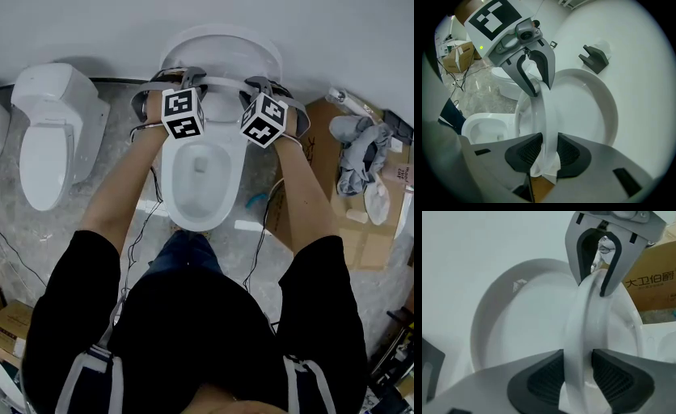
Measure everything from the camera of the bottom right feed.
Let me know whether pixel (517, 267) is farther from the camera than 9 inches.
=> no
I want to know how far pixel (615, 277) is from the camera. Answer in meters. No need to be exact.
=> Depth: 0.10 meters.
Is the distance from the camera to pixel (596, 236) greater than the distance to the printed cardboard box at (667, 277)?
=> no
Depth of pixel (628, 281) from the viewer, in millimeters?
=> Close to 518 millimeters.
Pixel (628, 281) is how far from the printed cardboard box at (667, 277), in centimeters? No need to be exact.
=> Looks like 27 centimeters.
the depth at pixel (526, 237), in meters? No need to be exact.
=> Its depth is about 0.37 meters.
